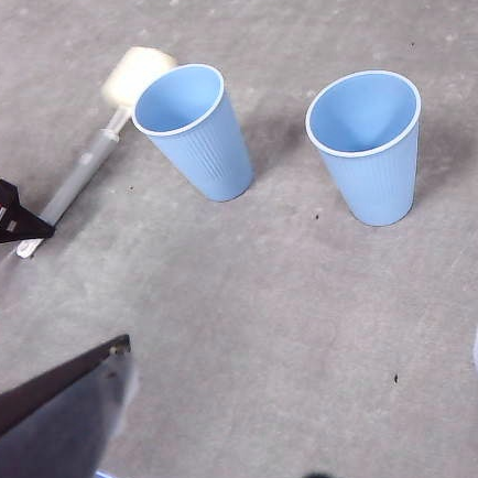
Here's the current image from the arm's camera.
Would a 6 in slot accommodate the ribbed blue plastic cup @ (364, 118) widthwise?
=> yes
